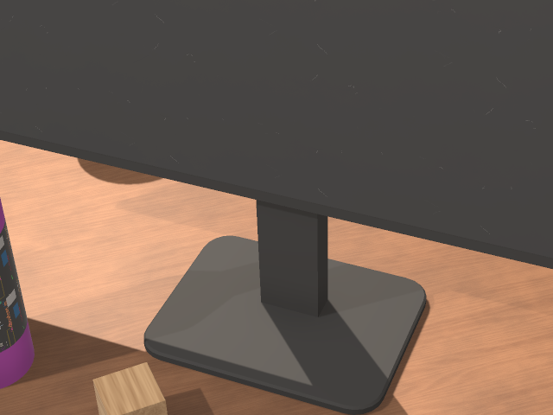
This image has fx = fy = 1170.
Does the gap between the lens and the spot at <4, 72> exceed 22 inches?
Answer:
Yes
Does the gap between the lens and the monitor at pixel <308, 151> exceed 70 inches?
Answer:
No
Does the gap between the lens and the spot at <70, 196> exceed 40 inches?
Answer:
Yes
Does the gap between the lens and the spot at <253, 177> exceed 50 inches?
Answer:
No
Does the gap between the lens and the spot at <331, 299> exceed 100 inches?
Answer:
No
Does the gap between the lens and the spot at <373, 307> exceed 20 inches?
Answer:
Yes
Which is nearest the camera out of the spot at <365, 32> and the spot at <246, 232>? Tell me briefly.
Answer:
The spot at <365, 32>, it seems.
